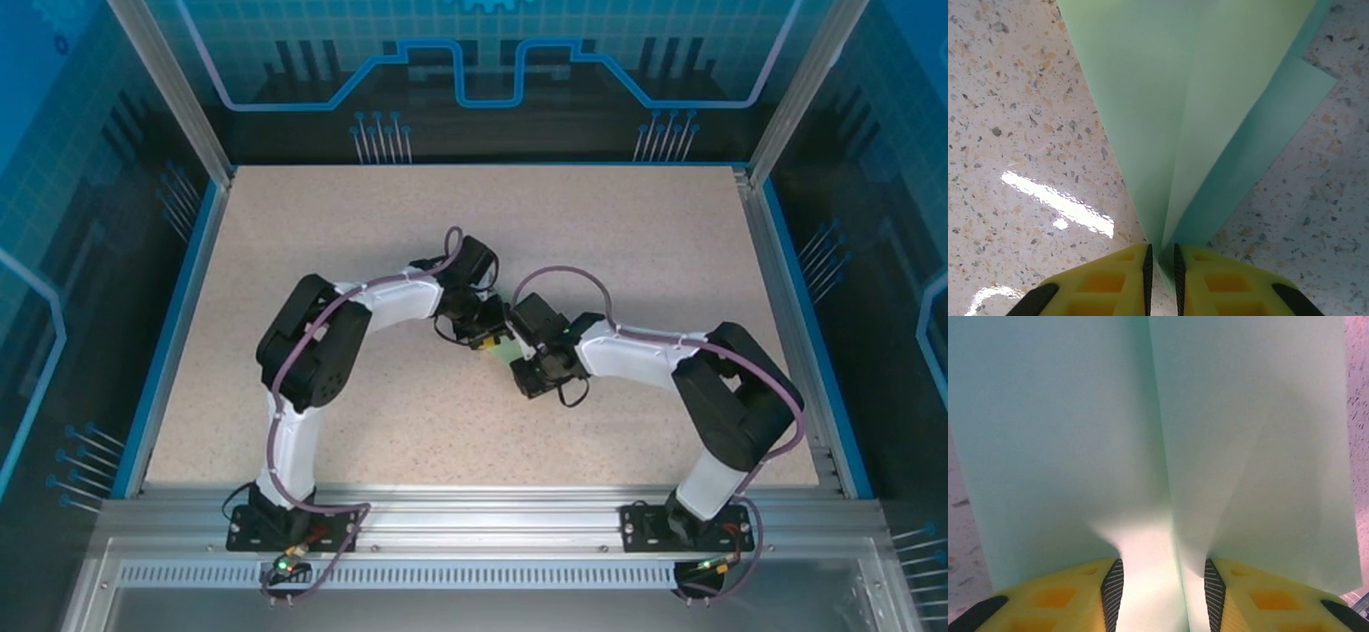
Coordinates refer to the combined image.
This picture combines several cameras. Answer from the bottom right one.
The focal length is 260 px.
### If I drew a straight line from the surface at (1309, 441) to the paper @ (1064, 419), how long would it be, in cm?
Approximately 11.1 cm

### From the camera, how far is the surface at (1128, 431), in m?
Approximately 0.073 m

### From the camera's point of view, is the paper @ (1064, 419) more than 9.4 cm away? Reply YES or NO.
NO

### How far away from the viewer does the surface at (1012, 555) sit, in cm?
Approximately 6.9 cm

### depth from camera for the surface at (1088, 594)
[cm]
Approximately 6.3 cm

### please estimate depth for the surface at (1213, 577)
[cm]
Approximately 8.0 cm

